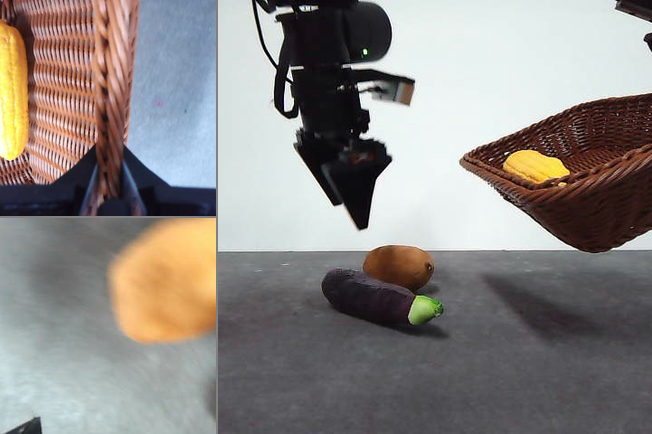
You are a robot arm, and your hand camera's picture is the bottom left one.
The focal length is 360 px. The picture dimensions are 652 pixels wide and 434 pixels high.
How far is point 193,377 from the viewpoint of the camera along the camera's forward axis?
224 millimetres

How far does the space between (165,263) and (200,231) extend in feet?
0.074

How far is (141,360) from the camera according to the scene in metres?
0.238

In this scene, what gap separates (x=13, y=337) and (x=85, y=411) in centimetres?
7.5

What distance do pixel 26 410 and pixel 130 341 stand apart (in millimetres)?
96

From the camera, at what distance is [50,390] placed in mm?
266

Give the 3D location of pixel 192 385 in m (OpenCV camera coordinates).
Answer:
(0.053, 0.037, 0.224)

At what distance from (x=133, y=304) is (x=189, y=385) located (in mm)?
72

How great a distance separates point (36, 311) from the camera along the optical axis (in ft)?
0.883

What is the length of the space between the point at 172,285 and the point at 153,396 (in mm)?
89

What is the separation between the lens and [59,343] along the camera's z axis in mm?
263

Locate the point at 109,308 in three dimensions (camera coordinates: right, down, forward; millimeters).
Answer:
(1, -12, 246)

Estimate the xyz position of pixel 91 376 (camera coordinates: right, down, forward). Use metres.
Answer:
(-0.011, 0.035, 0.253)

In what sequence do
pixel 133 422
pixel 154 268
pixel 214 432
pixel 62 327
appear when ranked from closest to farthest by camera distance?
pixel 154 268, pixel 214 432, pixel 133 422, pixel 62 327

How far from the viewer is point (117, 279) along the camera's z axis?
0.195m

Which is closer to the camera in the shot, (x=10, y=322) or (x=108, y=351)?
(x=108, y=351)

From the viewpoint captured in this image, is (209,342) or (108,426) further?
(108,426)

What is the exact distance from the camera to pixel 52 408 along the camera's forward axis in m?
0.266

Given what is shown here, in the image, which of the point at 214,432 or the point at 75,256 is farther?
the point at 75,256

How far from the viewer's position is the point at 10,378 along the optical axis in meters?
0.280

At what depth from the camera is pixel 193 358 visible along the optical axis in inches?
8.80

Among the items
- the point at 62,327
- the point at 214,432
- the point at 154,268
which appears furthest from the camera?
the point at 62,327

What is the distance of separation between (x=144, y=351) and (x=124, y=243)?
7.1cm
